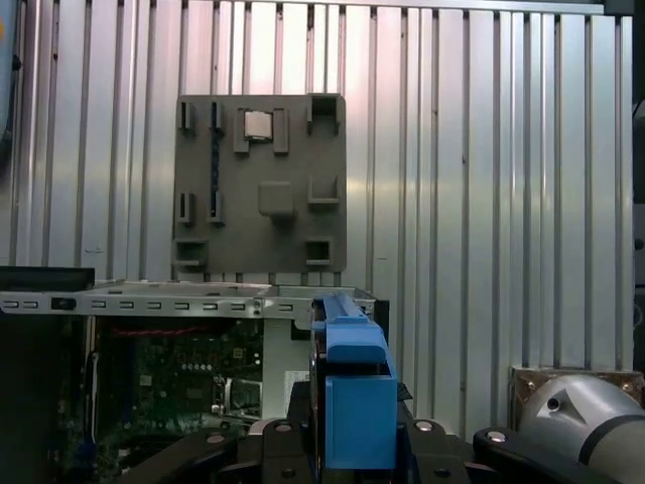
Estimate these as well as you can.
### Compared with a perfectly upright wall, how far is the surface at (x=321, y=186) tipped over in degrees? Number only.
74

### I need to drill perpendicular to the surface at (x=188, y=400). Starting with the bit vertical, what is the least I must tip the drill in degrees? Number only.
2

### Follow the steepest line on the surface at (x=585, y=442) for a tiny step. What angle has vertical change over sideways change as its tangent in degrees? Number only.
85

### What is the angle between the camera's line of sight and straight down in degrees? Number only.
3

